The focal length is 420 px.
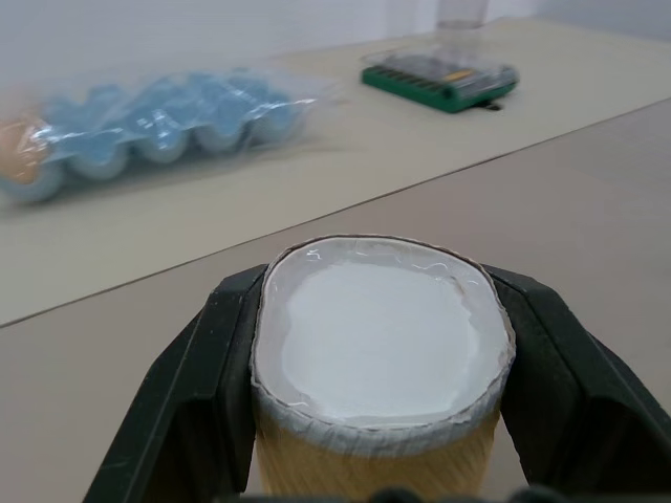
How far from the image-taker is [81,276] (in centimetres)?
23.1

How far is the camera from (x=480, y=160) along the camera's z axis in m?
0.341

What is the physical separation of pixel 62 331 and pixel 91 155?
0.483ft

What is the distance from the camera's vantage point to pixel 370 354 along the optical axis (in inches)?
2.92

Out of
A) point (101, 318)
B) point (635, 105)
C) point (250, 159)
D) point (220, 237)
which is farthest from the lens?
point (635, 105)

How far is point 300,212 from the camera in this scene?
11.07 inches

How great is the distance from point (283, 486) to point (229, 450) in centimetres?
1.7

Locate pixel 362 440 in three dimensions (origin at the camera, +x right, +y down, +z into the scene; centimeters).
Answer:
(0.4, 2.8, 6.1)

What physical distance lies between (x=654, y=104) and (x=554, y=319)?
509 millimetres

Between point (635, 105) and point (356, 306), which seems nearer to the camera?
point (356, 306)

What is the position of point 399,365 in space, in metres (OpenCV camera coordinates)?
(0.011, 0.020, 0.072)

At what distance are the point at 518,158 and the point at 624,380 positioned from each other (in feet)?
1.050

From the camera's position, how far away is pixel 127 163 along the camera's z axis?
334mm

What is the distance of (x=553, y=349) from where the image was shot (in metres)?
0.064

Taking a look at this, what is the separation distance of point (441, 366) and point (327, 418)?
22 millimetres

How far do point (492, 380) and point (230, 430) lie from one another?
4.2cm

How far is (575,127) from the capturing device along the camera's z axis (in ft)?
1.289

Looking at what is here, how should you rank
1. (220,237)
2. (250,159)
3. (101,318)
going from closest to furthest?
1. (101,318)
2. (220,237)
3. (250,159)

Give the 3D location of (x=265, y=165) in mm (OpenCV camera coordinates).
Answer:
(-56, -72, 337)

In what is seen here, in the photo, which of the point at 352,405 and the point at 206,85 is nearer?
the point at 352,405

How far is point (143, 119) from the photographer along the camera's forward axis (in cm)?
30.2

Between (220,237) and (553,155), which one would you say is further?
(553,155)

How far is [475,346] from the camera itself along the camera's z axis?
7.3cm
